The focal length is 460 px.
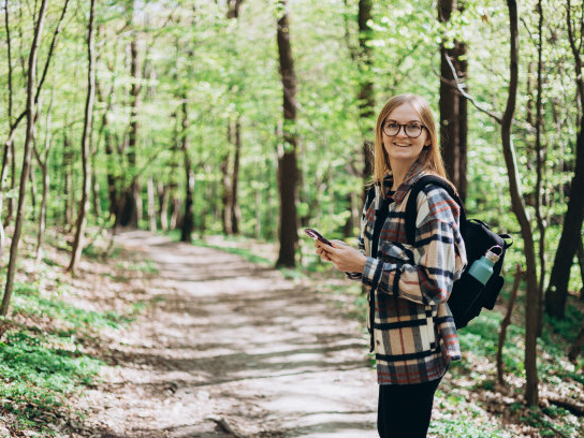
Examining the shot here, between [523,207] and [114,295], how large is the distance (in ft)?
24.6

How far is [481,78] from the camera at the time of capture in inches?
401

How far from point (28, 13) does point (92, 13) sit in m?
0.97

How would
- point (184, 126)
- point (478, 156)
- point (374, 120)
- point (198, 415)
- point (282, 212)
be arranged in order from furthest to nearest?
point (184, 126) > point (282, 212) > point (478, 156) > point (374, 120) > point (198, 415)

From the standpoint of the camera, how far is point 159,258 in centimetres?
1620

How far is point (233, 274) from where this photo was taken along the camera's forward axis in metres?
13.8

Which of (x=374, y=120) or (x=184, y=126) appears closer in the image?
(x=374, y=120)

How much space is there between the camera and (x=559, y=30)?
829 cm

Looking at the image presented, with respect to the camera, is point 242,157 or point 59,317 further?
point 242,157

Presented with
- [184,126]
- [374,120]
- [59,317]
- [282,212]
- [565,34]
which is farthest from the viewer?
[184,126]

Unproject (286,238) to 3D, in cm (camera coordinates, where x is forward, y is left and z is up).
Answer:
(1419, 18, -61)

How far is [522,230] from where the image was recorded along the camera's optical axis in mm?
5417

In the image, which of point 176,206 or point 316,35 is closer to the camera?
point 316,35

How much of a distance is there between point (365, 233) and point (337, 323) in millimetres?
6431

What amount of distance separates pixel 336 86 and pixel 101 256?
7.81 meters

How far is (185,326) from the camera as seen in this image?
8.35 m

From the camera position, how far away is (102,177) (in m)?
29.0

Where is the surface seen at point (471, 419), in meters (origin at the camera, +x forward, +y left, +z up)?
(5.07, -1.98, -2.21)

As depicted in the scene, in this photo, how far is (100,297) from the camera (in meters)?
8.70

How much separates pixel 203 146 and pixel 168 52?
840 cm

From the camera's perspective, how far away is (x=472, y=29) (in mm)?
7469

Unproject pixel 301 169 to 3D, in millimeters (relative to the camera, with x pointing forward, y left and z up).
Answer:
(24136, -478, 2603)

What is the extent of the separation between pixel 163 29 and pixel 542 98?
8.03 m
